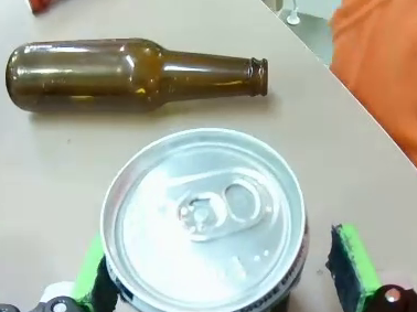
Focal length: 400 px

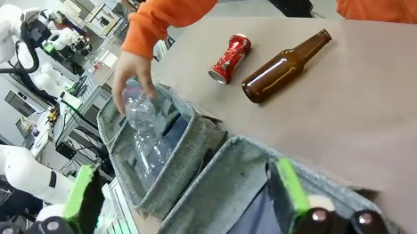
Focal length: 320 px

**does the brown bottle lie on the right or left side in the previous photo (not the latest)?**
Left.

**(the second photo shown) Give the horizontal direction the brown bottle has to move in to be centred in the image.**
Left.

